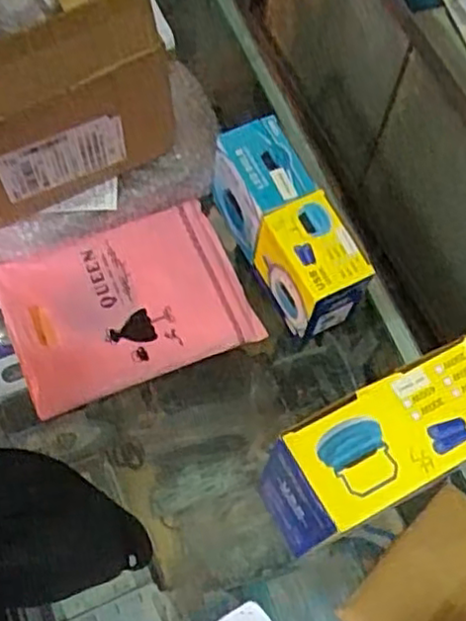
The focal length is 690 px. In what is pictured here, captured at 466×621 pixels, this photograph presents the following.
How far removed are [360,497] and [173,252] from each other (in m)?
0.401

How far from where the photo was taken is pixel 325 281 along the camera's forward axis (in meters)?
0.687

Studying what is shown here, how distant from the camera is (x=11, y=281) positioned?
0.771m

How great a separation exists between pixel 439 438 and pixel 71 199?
1.539 ft

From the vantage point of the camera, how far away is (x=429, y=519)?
0.673m

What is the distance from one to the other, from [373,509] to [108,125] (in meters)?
0.449

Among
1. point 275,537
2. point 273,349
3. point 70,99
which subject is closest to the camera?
point 70,99

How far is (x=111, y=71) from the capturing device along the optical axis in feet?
2.116

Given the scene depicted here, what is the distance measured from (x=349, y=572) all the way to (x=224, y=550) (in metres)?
0.164

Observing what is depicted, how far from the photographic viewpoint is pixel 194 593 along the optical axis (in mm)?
801

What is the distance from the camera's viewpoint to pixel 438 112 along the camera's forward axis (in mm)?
1412

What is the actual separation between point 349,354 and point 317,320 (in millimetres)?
292

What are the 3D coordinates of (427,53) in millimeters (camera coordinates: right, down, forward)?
(357, -464, 1336)

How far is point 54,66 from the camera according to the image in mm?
617

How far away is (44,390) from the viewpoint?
0.715 m

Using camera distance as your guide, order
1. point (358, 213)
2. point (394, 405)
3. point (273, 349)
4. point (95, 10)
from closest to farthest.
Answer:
point (394, 405) → point (95, 10) → point (273, 349) → point (358, 213)

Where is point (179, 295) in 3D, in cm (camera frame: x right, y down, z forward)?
(-6.0, -1.5, 77.5)

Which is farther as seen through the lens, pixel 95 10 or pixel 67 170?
pixel 67 170

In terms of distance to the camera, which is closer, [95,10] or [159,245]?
[95,10]

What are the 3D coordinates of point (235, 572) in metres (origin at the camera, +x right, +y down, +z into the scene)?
(0.004, 0.323, 0.813)

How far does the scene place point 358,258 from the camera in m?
0.692

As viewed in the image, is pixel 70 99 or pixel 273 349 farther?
pixel 273 349

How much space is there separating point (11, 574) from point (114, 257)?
16.02 inches
